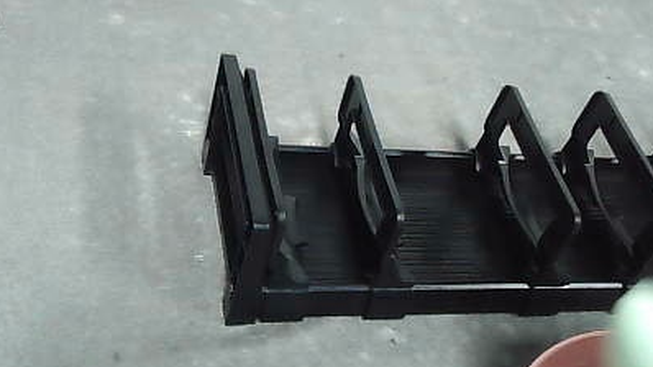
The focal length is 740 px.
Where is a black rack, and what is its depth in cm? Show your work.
Pixel: (483, 231)
Edges: (497, 94), (497, 312)
Size in the image = 312 - 94 = 218 px
Real size ~ 12.8 cm
Depth = focal length * real size / size in the image = 740 * 12.8 / 218 = 43.4 cm
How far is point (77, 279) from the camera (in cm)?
37.6
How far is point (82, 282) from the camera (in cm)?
37.6
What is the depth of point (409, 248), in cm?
42.7
